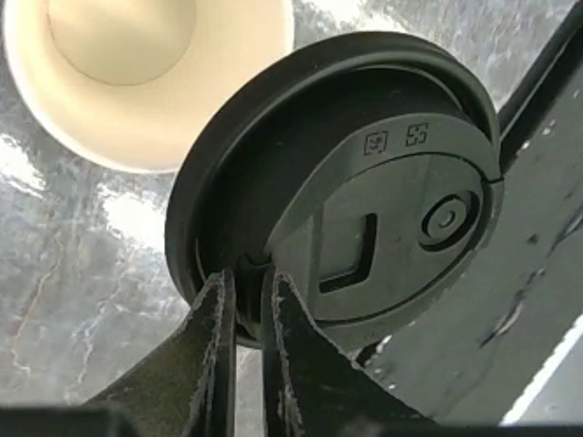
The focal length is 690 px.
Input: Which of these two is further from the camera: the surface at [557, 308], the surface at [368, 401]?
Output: The surface at [557, 308].
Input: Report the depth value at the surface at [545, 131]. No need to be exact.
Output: ~39 cm.
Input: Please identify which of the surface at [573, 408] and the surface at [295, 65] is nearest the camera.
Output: The surface at [295, 65].
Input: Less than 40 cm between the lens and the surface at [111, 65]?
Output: Yes.
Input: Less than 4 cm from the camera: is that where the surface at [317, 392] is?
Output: No.
